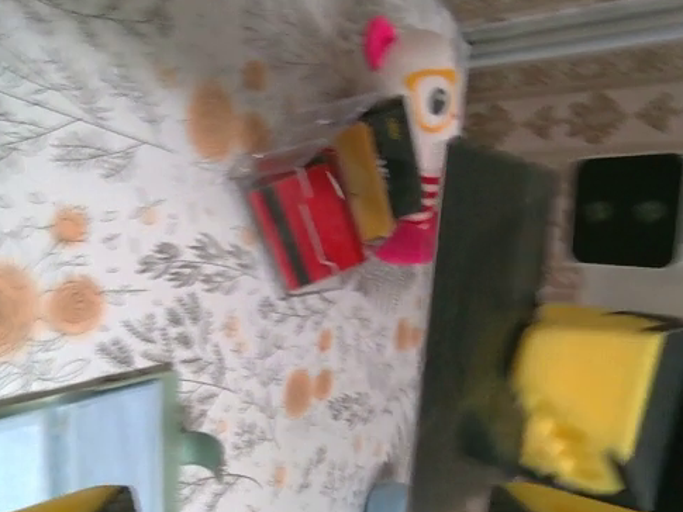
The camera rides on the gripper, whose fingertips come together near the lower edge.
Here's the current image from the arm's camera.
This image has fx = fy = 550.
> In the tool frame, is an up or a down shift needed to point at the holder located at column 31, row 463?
down
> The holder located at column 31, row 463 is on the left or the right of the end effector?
left
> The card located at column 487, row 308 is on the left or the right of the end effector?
right
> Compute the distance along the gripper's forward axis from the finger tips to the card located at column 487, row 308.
4.8 centimeters
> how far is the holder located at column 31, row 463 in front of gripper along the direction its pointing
12.1 centimeters
